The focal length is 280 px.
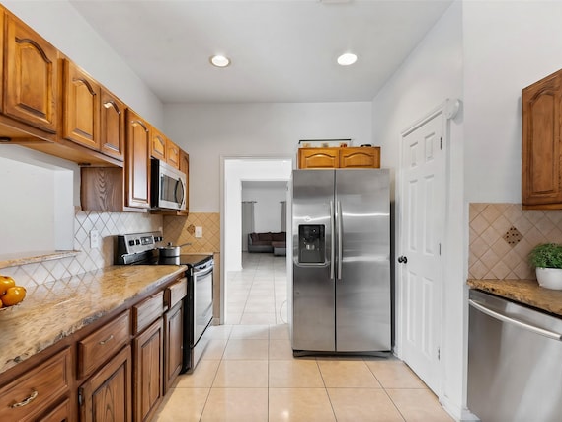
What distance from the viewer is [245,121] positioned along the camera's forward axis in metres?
3.49

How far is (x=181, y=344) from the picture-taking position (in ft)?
7.36

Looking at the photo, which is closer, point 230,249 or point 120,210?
point 120,210

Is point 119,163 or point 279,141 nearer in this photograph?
point 119,163

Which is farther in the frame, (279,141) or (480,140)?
(279,141)

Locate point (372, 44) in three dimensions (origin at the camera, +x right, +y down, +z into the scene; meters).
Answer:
(0.74, -1.36, 2.37)

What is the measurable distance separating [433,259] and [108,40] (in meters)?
3.03

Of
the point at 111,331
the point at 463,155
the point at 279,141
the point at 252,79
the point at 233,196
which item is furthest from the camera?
the point at 233,196

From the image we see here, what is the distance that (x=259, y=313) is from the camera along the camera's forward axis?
3.80 m

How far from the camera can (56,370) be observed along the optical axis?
3.13 feet

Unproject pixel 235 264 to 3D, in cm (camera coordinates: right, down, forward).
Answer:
(-112, 130, 690)

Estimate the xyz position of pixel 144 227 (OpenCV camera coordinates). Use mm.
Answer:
(-1444, 178, 2939)

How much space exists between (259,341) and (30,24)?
306 cm

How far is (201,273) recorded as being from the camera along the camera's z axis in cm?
259

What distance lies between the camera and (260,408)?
195 cm

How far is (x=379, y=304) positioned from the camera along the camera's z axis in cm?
270

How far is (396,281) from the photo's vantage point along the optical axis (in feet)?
9.04

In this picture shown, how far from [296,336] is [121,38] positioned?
2.94 meters

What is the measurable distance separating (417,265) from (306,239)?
0.94 m

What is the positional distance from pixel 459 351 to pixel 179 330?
6.43 feet

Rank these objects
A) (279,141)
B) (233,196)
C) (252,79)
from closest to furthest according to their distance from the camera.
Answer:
(252,79) → (279,141) → (233,196)

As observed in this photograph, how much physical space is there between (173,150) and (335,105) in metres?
1.98

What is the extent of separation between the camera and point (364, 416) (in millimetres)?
1908
